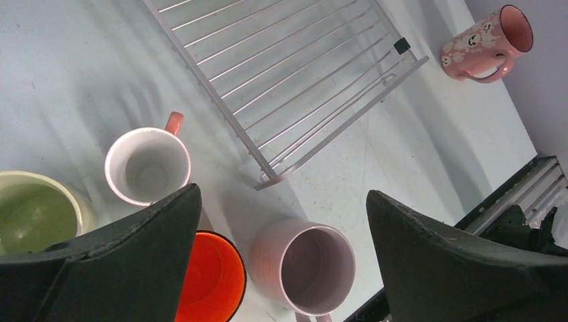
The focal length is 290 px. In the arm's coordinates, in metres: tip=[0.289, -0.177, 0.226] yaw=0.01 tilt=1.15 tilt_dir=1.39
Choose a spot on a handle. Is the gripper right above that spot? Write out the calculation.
Handle: pixel (176, 117)
Going straight down, the gripper lands at: (214, 215)
Error right in the picture ≈ -0.053 m
Error up in the picture ≈ 0.092 m
Picture right, in the arm's axes = (cos(yaw), sin(yaw)) = (cos(0.01), sin(0.01)) = (1.000, 0.010)
Picture up, in the arm's axes = (-sin(yaw), cos(yaw)) = (-0.010, 1.000)
Move = error right · picture right + error up · picture up = -0.053 · (1.000, 0.010) + 0.092 · (-0.010, 1.000) = (-0.054, 0.091) m
Target = tip + move = (0.289, -0.177) + (-0.054, 0.091) = (0.235, -0.086) m
Distance to move = √((-0.054)² + 0.091²) = 0.106 m
Lined up (within 0.02 m)? 0.106 ≥ 0.02, so no
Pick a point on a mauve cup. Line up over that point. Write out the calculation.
Mauve cup: pixel (302, 258)
Going straight down, the gripper lands at: (214, 215)
Error right in the picture ≈ 0.112 m
Error up in the picture ≈ -0.054 m
Picture right, in the arm's axes = (cos(yaw), sin(yaw)) = (cos(0.01), sin(0.01)) = (1.000, 0.010)
Picture up, in the arm's axes = (-sin(yaw), cos(yaw)) = (-0.010, 1.000)
Move = error right · picture right + error up · picture up = 0.112 · (1.000, 0.010) + (-0.054) · (-0.010, 1.000) = (0.113, -0.053) m
Target = tip + move = (0.289, -0.177) + (0.113, -0.053) = (0.402, -0.230) m
Distance to move = √(0.113² + (-0.053)²) = 0.125 m
Already lined up (within 0.02 m)? 0.125 ≥ 0.02, so no
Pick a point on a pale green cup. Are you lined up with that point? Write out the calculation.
Pale green cup: pixel (46, 211)
Going straight down, the gripper lands at: (214, 215)
Error right in the picture ≈ -0.165 m
Error up in the picture ≈ 0.001 m
Picture right, in the arm's axes = (cos(yaw), sin(yaw)) = (cos(0.01), sin(0.01)) = (1.000, 0.010)
Picture up, in the arm's axes = (-sin(yaw), cos(yaw)) = (-0.010, 1.000)
Move = error right · picture right + error up · picture up = -0.165 · (1.000, 0.010) + 0.001 · (-0.010, 1.000) = (-0.165, -0.001) m
Target = tip + move = (0.289, -0.177) + (-0.165, -0.001) = (0.124, -0.178) m
Distance to move = √((-0.165)² + (-0.001)²) = 0.165 m
Lined up (within 0.02 m)? 0.165 ≥ 0.02, so no
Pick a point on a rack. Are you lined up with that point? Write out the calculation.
Rack: pixel (297, 62)
Going straight down, the gripper lands at: (214, 215)
Error right in the picture ≈ 0.110 m
Error up in the picture ≈ 0.229 m
Picture right, in the arm's axes = (cos(yaw), sin(yaw)) = (cos(0.01), sin(0.01)) = (1.000, 0.010)
Picture up, in the arm's axes = (-sin(yaw), cos(yaw)) = (-0.010, 1.000)
Move = error right · picture right + error up · picture up = 0.110 · (1.000, 0.010) + 0.229 · (-0.010, 1.000) = (0.108, 0.230) m
Target = tip + move = (0.289, -0.177) + (0.108, 0.230) = (0.397, 0.053) m
Distance to move = √(0.108² + 0.230²) = 0.254 m
Lined up (within 0.02 m)? 0.254 ≥ 0.02, so no
